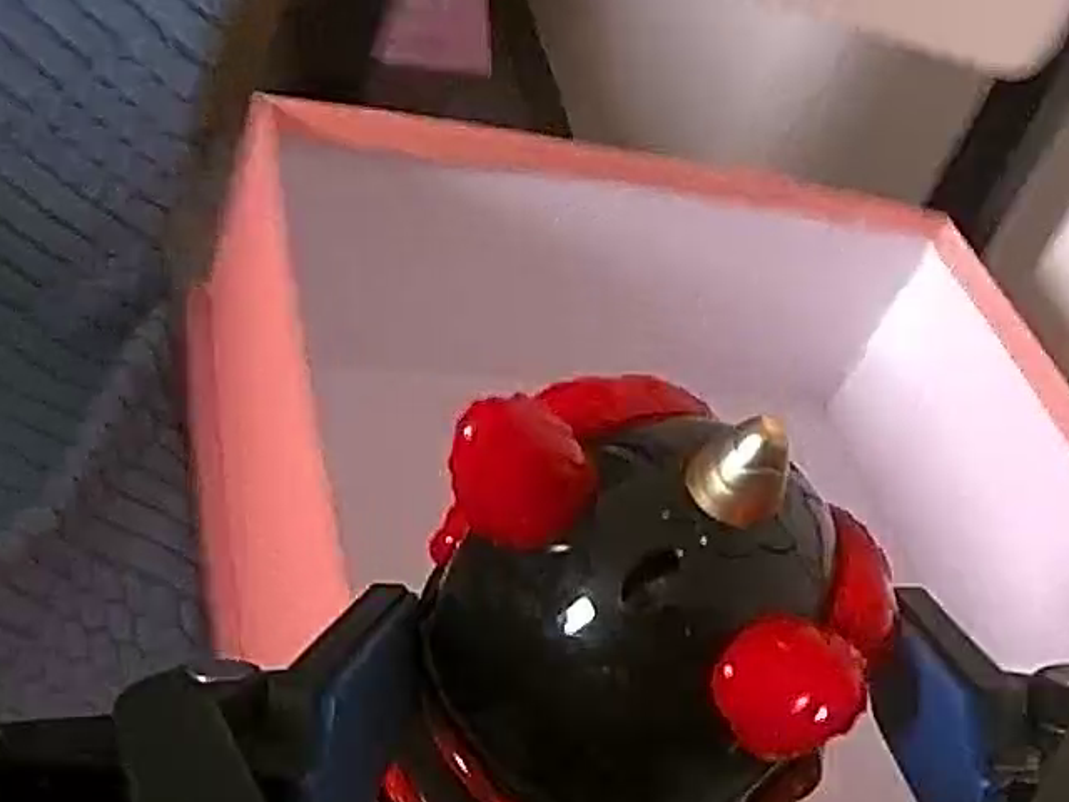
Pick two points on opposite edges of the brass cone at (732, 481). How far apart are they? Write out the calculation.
Physical size ≈ 1.2 cm
Opposite edges: (693, 501), (789, 453)
Size in pixels = √((789 − 693)² + (501 − 453)²) = 107 px
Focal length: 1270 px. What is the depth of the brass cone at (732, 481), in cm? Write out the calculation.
Distance from the camera = focal length × physical size / size in pixels = 1270 × 1.2 / 107 = 14.2 cm
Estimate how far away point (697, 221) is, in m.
0.520
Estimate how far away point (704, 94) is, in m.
0.910
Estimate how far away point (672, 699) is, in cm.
13.1
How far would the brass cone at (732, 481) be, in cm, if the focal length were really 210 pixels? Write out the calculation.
Distance from the camera = focal length × physical size / size in pixels = 210 × 1.2 / 107 = 2.4 cm
